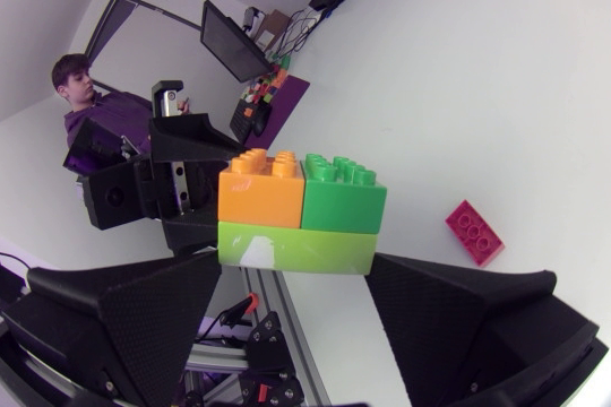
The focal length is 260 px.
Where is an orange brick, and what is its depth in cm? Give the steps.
Location: (261, 181)
Opposite edges: (220, 183), (302, 191)
Size in the image = √((302 − 220)² + (191 − 183)²) = 82 px
Real size ≈ 3.0 cm
Depth = focal length × real size / size in the image = 260 × 3.0 / 82 = 9.5 cm
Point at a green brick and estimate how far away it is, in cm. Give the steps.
Location: (344, 197)
Opposite edges: (305, 191), (385, 197)
Size in the image = √((385 − 305)² + (197 − 191)²) = 80 px
Real size ≈ 3.1 cm
Depth = focal length × real size / size in the image = 260 × 3.1 / 80 = 10.1 cm
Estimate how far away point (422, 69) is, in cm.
34.9
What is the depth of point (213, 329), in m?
0.421
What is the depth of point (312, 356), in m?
0.320
